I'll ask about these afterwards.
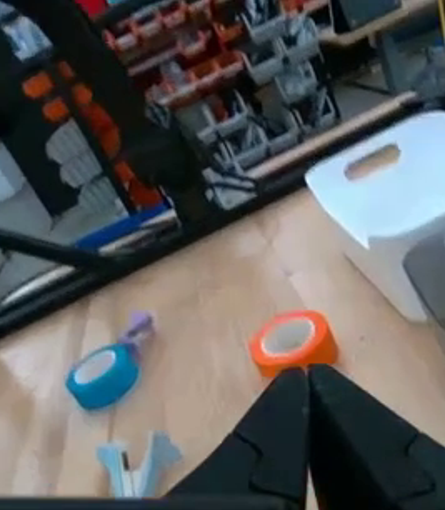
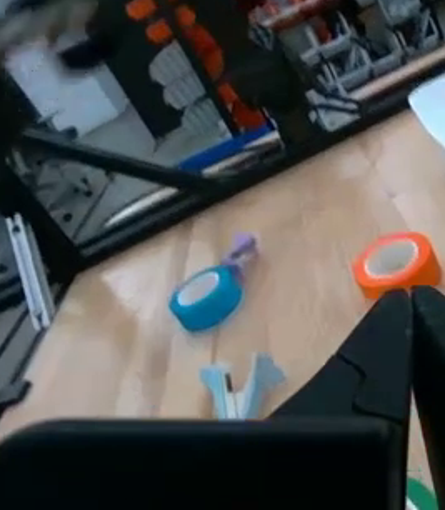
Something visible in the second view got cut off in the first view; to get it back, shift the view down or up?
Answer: Down.
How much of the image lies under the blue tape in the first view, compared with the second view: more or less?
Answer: Less.
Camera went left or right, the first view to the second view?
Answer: Left.
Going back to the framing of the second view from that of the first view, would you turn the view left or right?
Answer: Left.
